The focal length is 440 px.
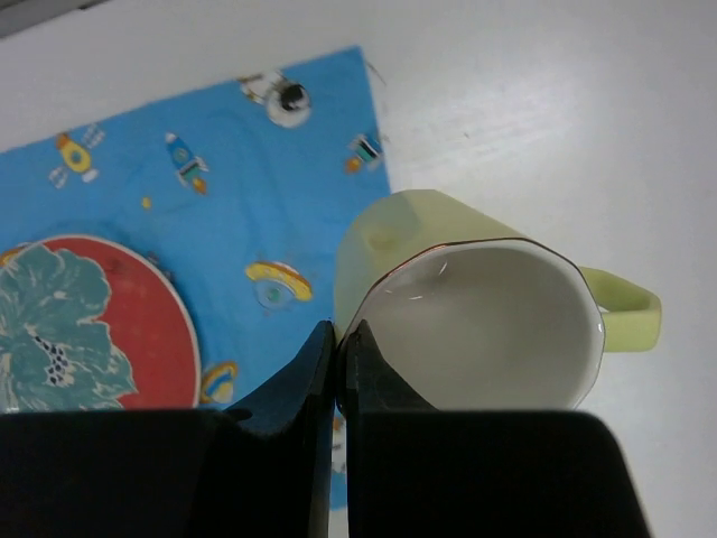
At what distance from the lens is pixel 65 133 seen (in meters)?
0.378

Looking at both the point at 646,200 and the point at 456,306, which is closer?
the point at 456,306

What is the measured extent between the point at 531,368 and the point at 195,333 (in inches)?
10.92

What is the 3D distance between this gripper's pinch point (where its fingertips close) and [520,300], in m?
0.073

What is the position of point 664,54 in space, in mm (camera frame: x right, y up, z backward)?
(214, 153, -308)

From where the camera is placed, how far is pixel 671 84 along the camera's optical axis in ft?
1.018

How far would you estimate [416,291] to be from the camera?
0.200m

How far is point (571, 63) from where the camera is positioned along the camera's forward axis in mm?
317

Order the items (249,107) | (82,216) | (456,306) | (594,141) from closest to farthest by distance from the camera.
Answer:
(456,306) → (594,141) → (249,107) → (82,216)

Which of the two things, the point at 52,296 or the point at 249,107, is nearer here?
the point at 249,107

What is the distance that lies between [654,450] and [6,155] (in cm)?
59.7

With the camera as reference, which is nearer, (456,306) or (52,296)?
(456,306)

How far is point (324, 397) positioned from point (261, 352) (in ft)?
0.990

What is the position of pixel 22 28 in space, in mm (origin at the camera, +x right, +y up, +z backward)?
(-289, 208, -375)

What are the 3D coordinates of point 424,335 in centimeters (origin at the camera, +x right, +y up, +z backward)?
(2.8, -2.8, -19.4)

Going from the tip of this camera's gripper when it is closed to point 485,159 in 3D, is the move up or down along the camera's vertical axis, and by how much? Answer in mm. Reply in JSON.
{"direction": "up", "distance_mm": 104}

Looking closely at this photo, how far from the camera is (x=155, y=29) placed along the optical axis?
0.358 metres

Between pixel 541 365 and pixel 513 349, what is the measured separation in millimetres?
13

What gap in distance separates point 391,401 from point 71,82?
1.407 ft

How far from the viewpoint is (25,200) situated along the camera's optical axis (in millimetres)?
390

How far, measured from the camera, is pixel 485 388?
0.584 ft

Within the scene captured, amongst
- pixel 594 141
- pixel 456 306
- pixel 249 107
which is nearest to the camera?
pixel 456 306

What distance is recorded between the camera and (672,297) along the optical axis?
1.071 ft

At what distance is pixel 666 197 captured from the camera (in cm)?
31.9

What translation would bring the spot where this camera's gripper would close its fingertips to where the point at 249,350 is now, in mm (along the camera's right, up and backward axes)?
(-89, -47, -224)

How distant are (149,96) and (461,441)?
411 millimetres

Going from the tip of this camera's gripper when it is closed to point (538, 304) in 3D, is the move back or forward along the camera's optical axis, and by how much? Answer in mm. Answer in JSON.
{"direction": "forward", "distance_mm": 19}
